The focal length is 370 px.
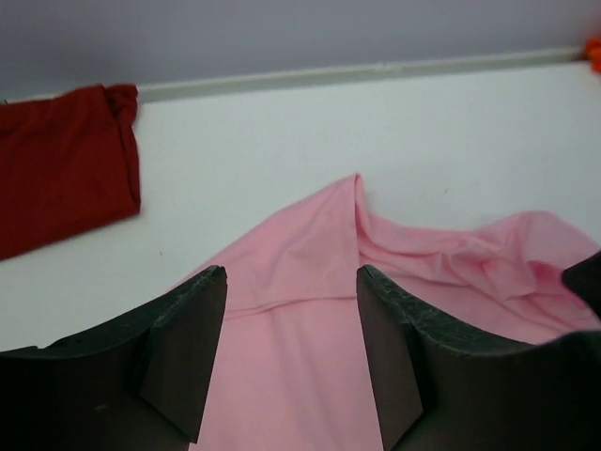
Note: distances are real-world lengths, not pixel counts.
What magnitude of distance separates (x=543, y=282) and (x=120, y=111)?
1.844 feet

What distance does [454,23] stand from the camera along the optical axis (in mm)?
501

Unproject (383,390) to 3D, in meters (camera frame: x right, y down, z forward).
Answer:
(0.021, 0.042, 0.097)

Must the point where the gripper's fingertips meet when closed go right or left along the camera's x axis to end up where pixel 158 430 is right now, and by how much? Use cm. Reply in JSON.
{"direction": "left", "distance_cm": 2.7}

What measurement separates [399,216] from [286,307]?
17.7 cm

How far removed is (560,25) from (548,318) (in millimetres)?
418

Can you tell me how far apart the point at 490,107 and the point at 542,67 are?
11.6cm

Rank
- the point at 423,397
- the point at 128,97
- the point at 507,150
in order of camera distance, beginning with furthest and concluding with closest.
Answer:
the point at 128,97 → the point at 507,150 → the point at 423,397

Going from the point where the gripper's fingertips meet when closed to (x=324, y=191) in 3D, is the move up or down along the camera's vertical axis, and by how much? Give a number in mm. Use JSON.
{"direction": "up", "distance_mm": 64}

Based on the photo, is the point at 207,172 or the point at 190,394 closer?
the point at 190,394

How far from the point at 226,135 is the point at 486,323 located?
0.40 m

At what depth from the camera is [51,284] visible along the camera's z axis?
43.9cm

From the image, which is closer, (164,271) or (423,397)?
(423,397)

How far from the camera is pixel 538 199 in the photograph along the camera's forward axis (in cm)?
45.3

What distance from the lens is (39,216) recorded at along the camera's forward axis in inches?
17.83

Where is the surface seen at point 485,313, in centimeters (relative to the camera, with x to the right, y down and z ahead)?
(19.9, 9.0, 39.9)

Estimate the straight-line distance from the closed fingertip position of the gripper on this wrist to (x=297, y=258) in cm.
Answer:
26.5

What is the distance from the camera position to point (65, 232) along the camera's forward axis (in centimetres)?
45.1

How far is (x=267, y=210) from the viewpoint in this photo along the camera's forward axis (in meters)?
0.47

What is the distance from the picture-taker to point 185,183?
0.49 m

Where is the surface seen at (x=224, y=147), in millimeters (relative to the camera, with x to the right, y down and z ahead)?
(-108, -114, 505)

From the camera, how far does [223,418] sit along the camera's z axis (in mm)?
374

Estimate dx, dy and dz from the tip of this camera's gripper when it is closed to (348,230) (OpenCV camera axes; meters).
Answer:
(0.057, -0.016, 0.259)

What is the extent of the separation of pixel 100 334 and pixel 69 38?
1.830ft

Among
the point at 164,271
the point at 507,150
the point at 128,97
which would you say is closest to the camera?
the point at 164,271

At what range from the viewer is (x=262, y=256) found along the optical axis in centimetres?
43.9

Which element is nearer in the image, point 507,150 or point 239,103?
point 507,150
